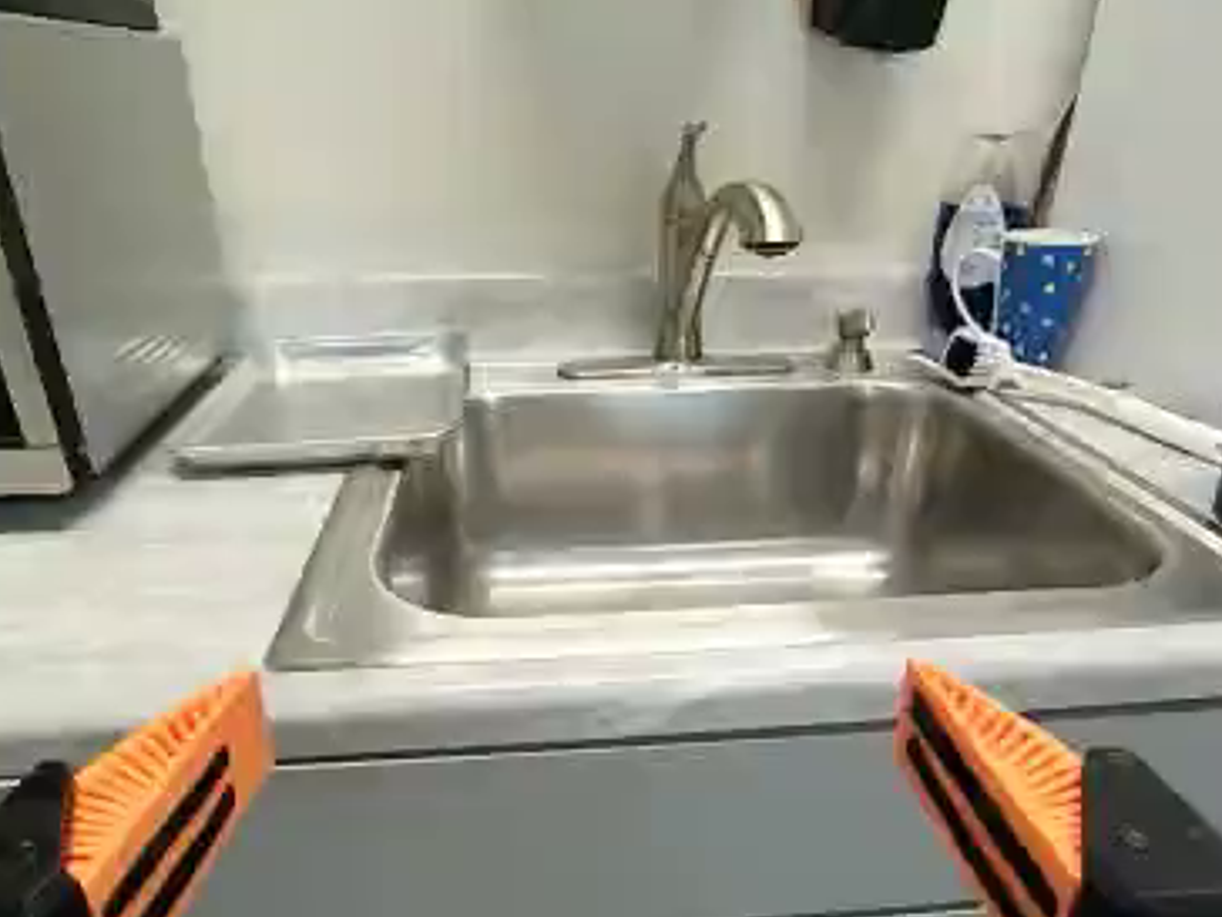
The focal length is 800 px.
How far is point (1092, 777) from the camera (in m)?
0.131
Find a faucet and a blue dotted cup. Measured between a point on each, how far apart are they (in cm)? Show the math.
Faucet: at (703, 216), depth ≈ 72.7 cm
Blue dotted cup: at (1049, 270), depth ≈ 78.8 cm
Offset across the image ≈ 35.2 cm
Depth offset = 78.8 - 72.7 = 6.1 cm
Total distance = √(offset across the image² + depth offset²) = √(35.2² + 6.1²) = 35.7 cm
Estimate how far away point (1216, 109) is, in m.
0.659
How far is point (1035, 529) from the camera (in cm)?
68.8
